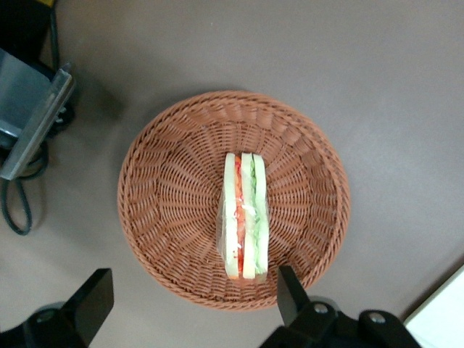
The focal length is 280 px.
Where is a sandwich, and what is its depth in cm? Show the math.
Pixel: (245, 222)
Edge pixels: (245, 153), (245, 279)
Span in pixels = 279 - 153 = 126 px
True span ~ 14.7 cm
Depth = focal length * true span / span in pixels = 280 * 14.7 / 126 = 32.7 cm
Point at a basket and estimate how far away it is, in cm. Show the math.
Pixel: (170, 188)
Edge pixels: (133, 251), (332, 148)
Span in pixels = sqrt((332 - 133)**2 + (251 - 148)**2) = 224 px
True span ~ 28.6 cm
Depth = focal length * true span / span in pixels = 280 * 28.6 / 224 = 35.8 cm
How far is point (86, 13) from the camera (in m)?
0.363
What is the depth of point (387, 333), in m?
0.090
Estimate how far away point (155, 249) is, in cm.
39.6
